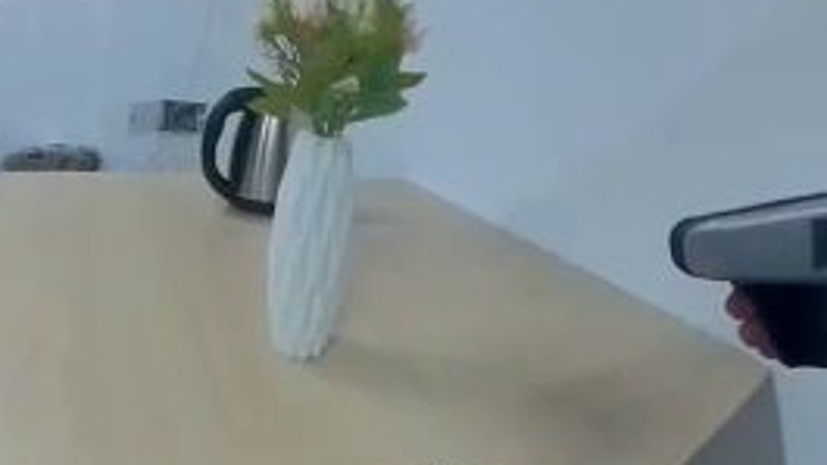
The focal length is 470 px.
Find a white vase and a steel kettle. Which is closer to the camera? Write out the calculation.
White vase: at (313, 204), depth ~ 37.2 cm
Steel kettle: at (251, 182), depth ~ 77.0 cm
Depths: 37.2 < 77.0
Closer to the camera: white vase
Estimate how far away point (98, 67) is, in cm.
217.7
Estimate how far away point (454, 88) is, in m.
1.11
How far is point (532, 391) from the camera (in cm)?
45.9
